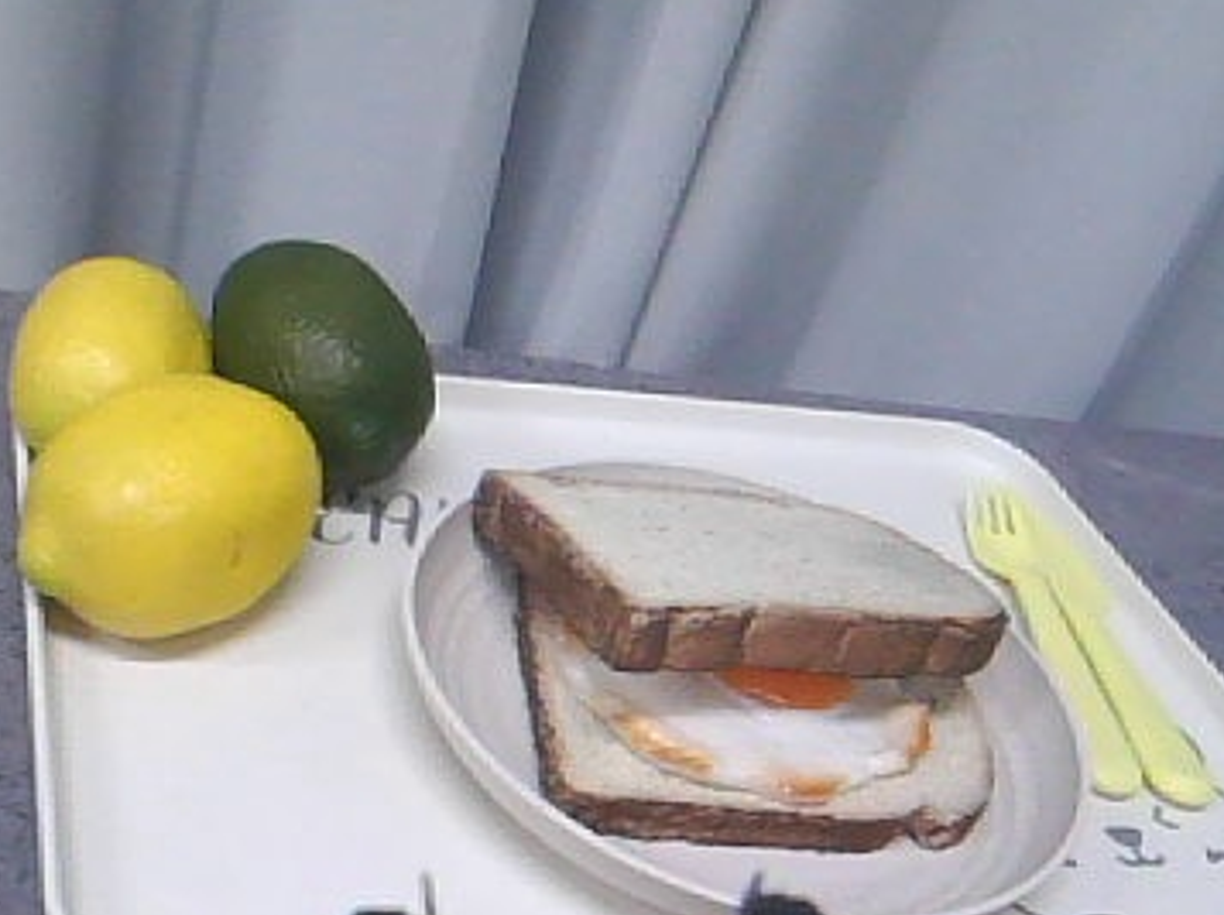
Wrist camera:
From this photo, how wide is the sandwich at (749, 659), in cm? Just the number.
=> 12.5
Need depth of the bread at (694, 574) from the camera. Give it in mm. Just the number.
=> 441
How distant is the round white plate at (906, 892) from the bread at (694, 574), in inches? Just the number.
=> 4.0
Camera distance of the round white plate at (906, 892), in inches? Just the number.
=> 17.4
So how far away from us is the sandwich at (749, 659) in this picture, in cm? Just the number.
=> 43.0
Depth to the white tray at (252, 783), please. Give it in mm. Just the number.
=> 417
